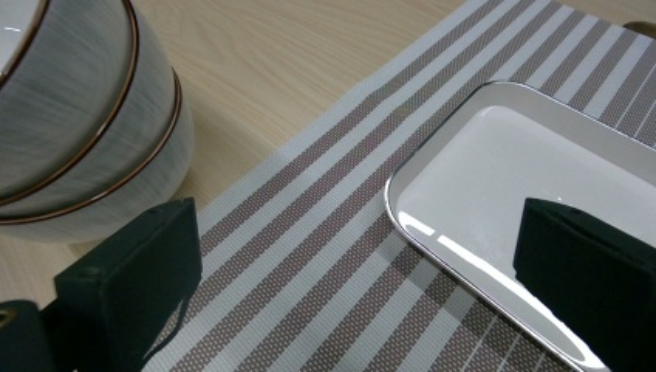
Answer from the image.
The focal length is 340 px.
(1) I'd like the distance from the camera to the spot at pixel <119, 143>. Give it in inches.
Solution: 5.2
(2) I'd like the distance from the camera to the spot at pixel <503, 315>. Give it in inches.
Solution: 6.5
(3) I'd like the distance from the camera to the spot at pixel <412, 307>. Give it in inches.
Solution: 6.9
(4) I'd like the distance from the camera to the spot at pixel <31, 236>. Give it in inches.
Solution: 5.7
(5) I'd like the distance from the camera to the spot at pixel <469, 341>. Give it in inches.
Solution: 6.5
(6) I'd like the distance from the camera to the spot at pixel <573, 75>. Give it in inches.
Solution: 10.6
